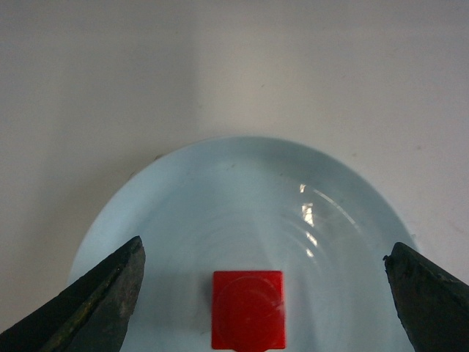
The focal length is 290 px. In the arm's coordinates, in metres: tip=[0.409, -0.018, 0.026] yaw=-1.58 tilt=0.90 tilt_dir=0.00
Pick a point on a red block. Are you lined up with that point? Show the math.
Red block: at (248, 310)
Where the gripper would land, going straight down: (257, 266)
Offset right in the image ≈ -0.006 m
Offset up in the image ≈ -0.021 m
Image right, in the arm's axes = (cos(yaw), sin(yaw)) = (cos(-1.58), sin(-1.58)) = (-0.009, -1.000)
Image up, in the arm's axes = (-sin(yaw), cos(yaw)) = (1.000, -0.009)
Move = offset right × image right + offset up × image up = -0.006 × (-0.009, -1.000) + (-0.021) × (1.000, -0.009) = (-0.021, 0.006) m
Target = tip + move = (0.409, -0.018) + (-0.021, 0.006) = (0.388, -0.012) m
Length of the move = √((-0.021)² + 0.006²) = 0.022 m
Lined up (within 0.02 m)? 0.022 ≥ 0.02, so no
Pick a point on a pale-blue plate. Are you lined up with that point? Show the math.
Pale-blue plate: at (242, 191)
Where the gripper would land, going straight down: (257, 266)
Offset right in the image ≈ -0.009 m
Offset up in the image ≈ 0.044 m
Image right, in the arm's axes = (cos(yaw), sin(yaw)) = (cos(-1.58), sin(-1.58)) = (-0.009, -1.000)
Image up, in the arm's axes = (-sin(yaw), cos(yaw)) = (1.000, -0.009)
Move = offset right × image right + offset up × image up = -0.009 × (-0.009, -1.000) + 0.044 × (1.000, -0.009) = (0.044, 0.009) m
Target = tip + move = (0.409, -0.018) + (0.044, 0.009) = (0.453, -0.009) m
Length of the move = √(0.044² + 0.009²) = 0.045 m
Lined up (within 0.02 m)? 0.045 ≥ 0.02, so no
